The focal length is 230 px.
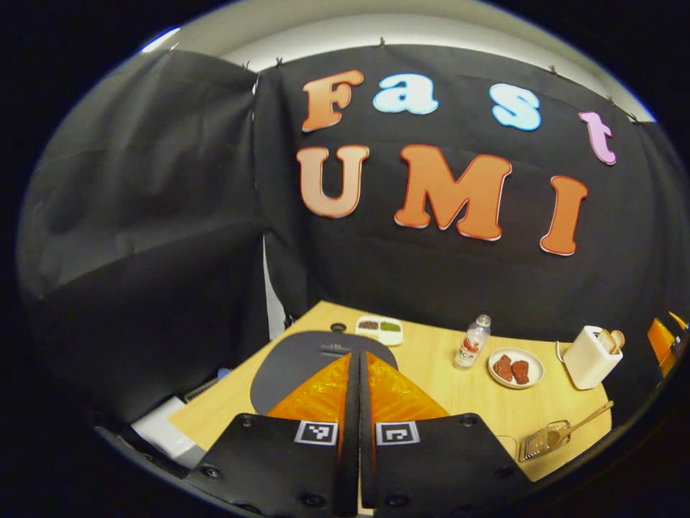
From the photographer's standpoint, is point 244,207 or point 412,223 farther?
point 244,207

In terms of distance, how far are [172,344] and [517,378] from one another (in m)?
1.240

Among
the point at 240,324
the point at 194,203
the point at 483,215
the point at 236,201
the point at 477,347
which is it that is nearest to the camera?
the point at 477,347

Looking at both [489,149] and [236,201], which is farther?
[236,201]

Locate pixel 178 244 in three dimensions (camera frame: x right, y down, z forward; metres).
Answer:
(-0.601, -0.062, 0.670)

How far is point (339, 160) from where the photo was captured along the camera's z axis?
2.719 ft

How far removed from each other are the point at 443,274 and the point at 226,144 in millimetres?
1086

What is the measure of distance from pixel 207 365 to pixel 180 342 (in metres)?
0.304

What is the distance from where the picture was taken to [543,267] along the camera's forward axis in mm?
527

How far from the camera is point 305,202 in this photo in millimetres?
981

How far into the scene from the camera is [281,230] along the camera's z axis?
45.63 inches

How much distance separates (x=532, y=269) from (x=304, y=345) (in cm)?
70.5

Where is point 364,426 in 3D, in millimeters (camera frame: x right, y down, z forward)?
(6, 75, 67)

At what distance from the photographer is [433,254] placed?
2.442 ft

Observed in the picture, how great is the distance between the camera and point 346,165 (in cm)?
81.6

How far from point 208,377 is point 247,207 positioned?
107.0 centimetres

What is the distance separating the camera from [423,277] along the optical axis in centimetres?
78.5

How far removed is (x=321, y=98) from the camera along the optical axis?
775 mm

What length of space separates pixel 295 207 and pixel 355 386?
1.055 metres

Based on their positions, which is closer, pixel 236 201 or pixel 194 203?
pixel 194 203

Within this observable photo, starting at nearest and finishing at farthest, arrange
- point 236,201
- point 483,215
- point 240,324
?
point 483,215
point 236,201
point 240,324

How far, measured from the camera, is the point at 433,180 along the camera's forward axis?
66.6cm

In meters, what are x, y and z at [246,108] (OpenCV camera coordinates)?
(-0.518, -0.875, 0.864)
